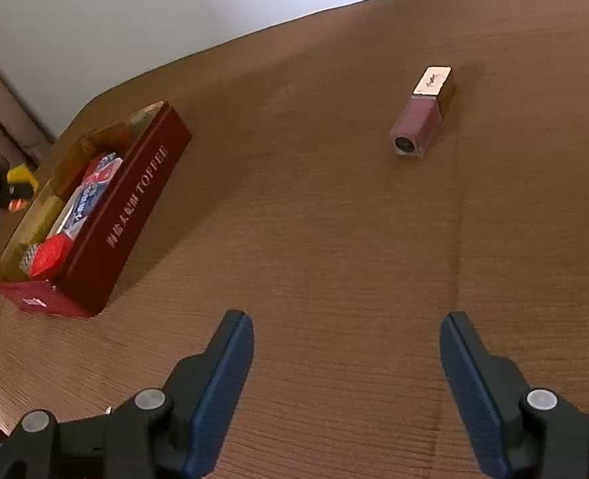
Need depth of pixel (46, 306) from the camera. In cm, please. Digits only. 33.6
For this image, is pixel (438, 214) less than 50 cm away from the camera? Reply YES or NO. YES
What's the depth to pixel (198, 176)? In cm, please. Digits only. 38.4
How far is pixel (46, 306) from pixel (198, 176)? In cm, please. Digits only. 19.6
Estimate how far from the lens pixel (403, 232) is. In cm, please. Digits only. 24.7
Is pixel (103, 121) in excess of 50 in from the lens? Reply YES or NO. NO
